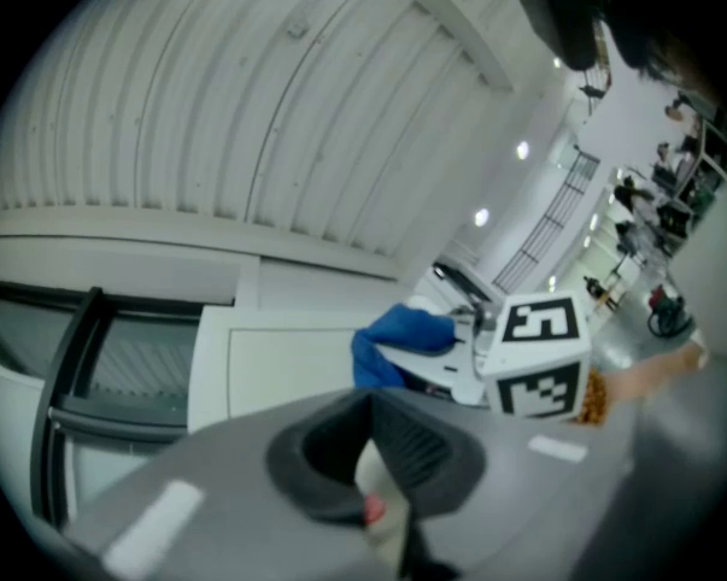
**depth from camera for the cloth @ <396, 338>
Use cm. Answer in a sentence.**
Relative to the camera, the cloth @ <396, 338> sits at a depth of 17.8cm.

**Camera-to-pale door @ <281, 370> range, in cm? Answer in a sentence.**
The camera depth at the pale door @ <281, 370> is 15.2cm.

**Need depth of the spot at pixel <462, 165> from the camera. Use cm. Answer in a sentence.**
The spot at pixel <462, 165> sits 110.1cm from the camera.

**Let me know the depth of the spot at pixel <374, 287>. Use cm. Answer in a sentence.**
Measured from the camera, the spot at pixel <374, 287> is 134.8cm away.

**Give me the range from the camera to the spot at pixel <305, 260>. Use cm. Answer in a sentence.**
The picture puts the spot at pixel <305, 260> at a depth of 112.9cm.

